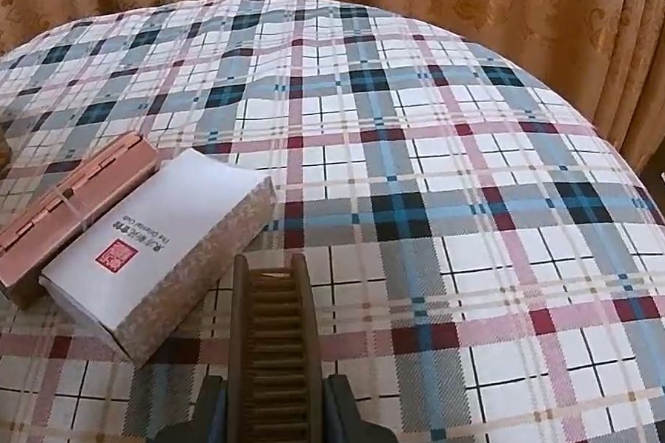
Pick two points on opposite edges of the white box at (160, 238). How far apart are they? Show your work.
Physical size ≈ 4.3 cm
Opposite edges: (120, 202), (213, 285)
Size in the image = √((213 - 120)² + (285 - 202)²) = 125 px
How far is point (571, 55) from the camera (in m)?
0.51
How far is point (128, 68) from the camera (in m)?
0.29
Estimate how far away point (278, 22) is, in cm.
29.7
